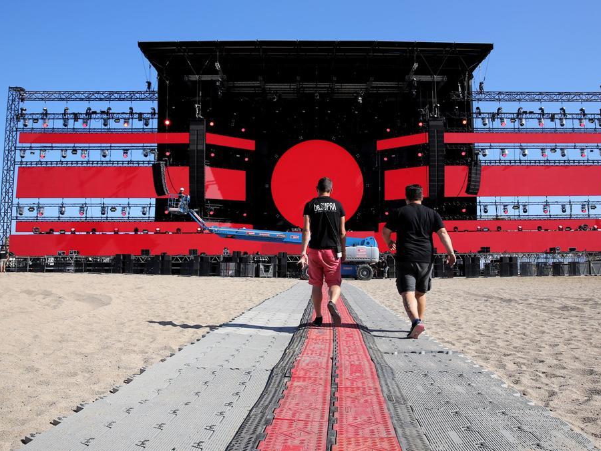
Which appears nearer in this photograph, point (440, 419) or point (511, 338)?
point (440, 419)

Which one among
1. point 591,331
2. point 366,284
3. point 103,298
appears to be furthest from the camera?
point 366,284

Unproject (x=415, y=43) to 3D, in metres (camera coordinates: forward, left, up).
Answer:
(21.59, -6.07, 9.54)

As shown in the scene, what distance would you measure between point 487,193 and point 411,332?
20696 millimetres

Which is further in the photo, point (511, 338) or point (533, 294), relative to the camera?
point (533, 294)

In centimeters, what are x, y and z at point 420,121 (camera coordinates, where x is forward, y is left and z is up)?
(2142, -627, 540)

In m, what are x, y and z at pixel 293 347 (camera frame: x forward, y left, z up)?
(2.96, 0.05, -0.86)

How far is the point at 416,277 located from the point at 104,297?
517cm

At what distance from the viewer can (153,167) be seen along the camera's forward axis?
20.7 meters

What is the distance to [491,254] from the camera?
20804mm

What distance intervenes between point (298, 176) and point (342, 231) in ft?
60.2

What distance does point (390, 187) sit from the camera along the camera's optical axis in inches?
861

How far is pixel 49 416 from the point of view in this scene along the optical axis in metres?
2.03

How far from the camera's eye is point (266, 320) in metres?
4.80

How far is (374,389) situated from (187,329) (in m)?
3.06

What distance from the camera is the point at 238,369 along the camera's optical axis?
2.43 meters

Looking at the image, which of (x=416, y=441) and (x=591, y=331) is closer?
(x=416, y=441)

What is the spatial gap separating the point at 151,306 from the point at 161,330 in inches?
91.1

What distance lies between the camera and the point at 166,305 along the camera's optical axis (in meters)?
6.79

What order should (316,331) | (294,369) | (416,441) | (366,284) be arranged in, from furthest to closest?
1. (366,284)
2. (316,331)
3. (294,369)
4. (416,441)

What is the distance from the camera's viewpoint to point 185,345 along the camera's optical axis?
11.5 feet

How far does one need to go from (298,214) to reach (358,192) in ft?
11.1

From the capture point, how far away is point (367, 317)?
4969mm
